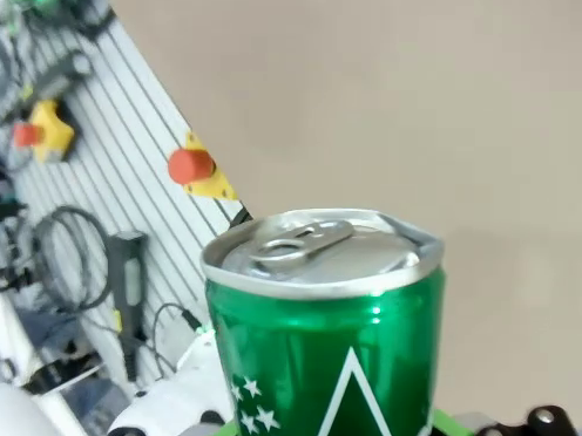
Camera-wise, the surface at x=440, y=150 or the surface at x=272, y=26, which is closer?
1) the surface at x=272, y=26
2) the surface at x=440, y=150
2)
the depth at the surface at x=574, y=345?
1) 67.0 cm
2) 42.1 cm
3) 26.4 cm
3)
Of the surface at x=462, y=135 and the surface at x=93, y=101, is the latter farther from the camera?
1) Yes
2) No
1)
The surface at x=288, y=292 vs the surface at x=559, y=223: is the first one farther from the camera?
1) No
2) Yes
1)
